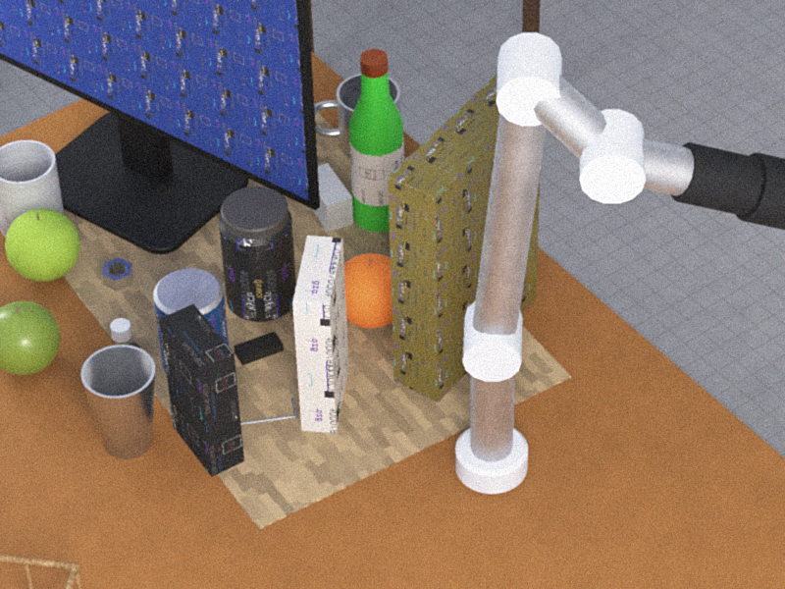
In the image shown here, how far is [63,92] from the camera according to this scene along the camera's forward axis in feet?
13.476

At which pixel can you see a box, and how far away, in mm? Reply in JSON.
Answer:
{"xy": [202, 389], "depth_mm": 2419}

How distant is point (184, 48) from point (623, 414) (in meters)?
0.615

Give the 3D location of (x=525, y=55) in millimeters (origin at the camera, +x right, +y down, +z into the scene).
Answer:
(117, -210, 2127)

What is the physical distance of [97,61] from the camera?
107.66 inches

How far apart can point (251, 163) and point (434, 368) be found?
32.4cm

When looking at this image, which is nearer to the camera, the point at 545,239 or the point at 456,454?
the point at 456,454

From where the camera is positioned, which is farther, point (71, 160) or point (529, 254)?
point (71, 160)

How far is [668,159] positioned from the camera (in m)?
2.128

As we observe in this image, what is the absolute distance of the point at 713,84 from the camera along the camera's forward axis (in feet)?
13.402

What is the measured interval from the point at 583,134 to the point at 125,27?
734 mm

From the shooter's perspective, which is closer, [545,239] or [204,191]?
[204,191]

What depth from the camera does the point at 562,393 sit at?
258.9cm

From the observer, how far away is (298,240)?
276.5 centimetres

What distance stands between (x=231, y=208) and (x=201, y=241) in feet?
0.583

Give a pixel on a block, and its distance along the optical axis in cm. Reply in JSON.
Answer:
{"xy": [333, 200], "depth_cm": 275.1}

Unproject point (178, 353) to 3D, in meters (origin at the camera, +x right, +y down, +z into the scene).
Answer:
(-0.216, 0.060, 2.441)

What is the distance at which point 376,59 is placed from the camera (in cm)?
263.0

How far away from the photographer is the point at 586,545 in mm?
2438
